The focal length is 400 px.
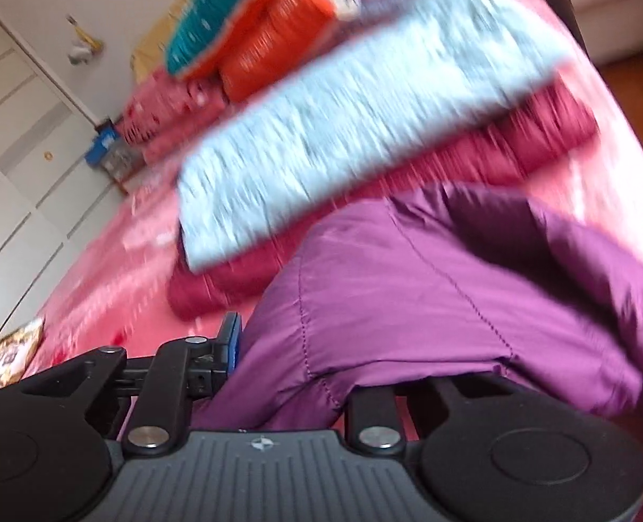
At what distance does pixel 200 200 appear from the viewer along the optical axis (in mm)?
437

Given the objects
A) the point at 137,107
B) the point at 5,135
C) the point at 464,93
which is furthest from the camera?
the point at 5,135

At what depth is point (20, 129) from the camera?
1.867m

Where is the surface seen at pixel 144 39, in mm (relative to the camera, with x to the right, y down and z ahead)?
(-895, -1144, 1661)

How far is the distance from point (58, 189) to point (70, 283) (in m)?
1.276

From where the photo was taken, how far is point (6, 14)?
161.7 centimetres

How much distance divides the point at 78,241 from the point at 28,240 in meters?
0.331

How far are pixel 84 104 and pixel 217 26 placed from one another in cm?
181.6

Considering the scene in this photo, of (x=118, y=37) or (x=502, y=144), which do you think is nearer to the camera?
(x=502, y=144)

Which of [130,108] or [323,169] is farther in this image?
[130,108]

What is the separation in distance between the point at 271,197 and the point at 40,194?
2329 mm

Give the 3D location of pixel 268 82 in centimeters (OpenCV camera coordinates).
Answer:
(-15.9, -56.6, 115.6)

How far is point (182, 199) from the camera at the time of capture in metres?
0.454

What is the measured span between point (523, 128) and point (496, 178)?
0.166 ft

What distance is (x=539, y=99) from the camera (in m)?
0.282

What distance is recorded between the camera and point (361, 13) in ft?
3.053

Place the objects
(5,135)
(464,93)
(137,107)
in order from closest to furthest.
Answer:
1. (464,93)
2. (137,107)
3. (5,135)

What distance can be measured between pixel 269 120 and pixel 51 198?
227.0 centimetres

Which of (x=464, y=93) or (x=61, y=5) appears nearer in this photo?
(x=464, y=93)

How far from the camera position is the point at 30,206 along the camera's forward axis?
1.904 meters

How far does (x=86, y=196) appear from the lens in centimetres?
219.4

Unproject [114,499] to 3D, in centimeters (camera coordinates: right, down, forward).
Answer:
(-2.8, 3.4, 4.3)

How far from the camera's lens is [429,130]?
0.304 meters
